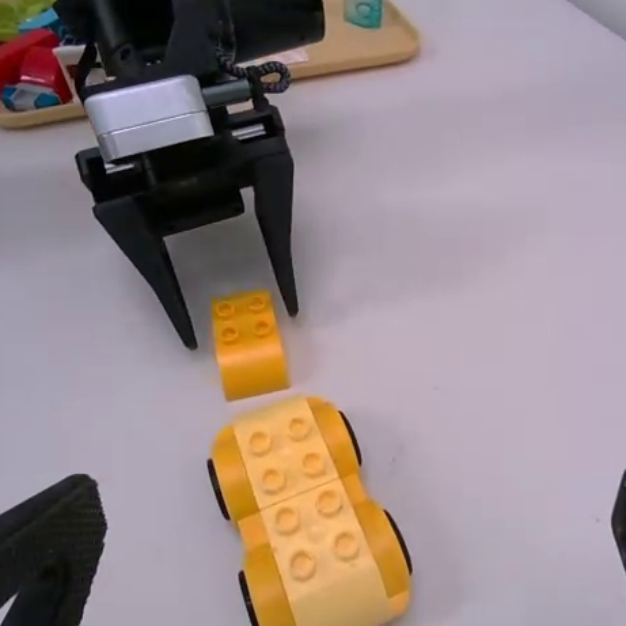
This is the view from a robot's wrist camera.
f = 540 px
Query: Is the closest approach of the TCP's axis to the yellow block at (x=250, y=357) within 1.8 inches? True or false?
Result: false
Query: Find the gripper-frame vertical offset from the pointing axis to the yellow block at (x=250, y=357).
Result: down 2.4 inches
